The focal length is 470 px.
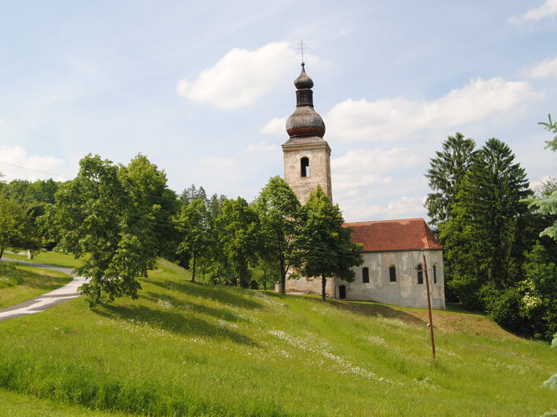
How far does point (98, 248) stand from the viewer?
2606 centimetres

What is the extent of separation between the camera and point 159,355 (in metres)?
19.6

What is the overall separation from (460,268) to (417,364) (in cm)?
2648

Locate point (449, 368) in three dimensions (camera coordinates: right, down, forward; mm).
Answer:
(10381, 9697, 28406)

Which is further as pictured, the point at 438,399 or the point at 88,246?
the point at 88,246

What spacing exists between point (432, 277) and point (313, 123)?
865 inches

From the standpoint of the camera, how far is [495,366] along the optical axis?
31.4 m

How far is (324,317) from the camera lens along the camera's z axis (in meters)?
37.7

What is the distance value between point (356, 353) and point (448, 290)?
32855 mm

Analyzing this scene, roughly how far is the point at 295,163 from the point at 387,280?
1710 centimetres

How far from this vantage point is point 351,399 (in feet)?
56.2

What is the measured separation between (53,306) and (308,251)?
85.4ft

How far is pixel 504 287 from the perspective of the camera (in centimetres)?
4807

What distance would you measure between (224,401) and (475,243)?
136 ft

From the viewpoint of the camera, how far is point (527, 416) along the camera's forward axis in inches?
731

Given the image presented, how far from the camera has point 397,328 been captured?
39.1 metres

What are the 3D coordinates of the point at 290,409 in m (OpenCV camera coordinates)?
(0.37, 6.30, 14.74)

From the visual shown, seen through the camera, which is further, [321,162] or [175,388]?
[321,162]

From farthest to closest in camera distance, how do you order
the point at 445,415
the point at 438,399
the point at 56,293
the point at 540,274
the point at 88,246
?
the point at 540,274, the point at 56,293, the point at 88,246, the point at 438,399, the point at 445,415

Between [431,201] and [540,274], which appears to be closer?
[540,274]

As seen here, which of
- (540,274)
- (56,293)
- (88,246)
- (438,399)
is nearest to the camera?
(438,399)

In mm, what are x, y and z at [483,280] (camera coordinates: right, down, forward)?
(21807, 7700, 49894)

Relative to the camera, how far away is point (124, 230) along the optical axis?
26987 mm
